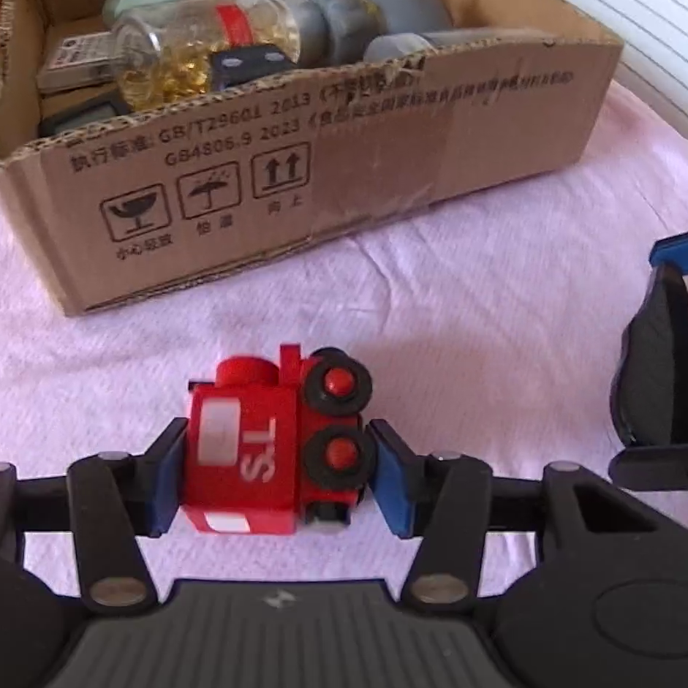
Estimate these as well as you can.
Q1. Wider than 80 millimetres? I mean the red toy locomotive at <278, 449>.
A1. no

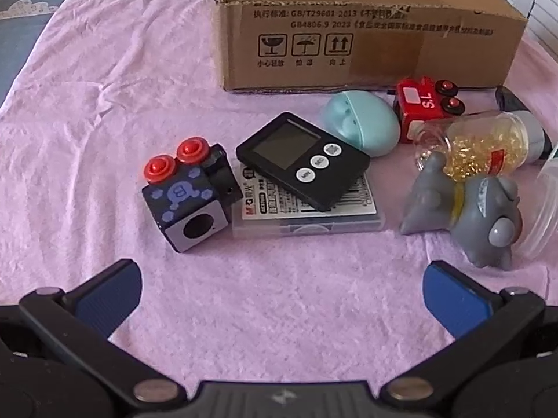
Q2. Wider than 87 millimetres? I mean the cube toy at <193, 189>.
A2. no

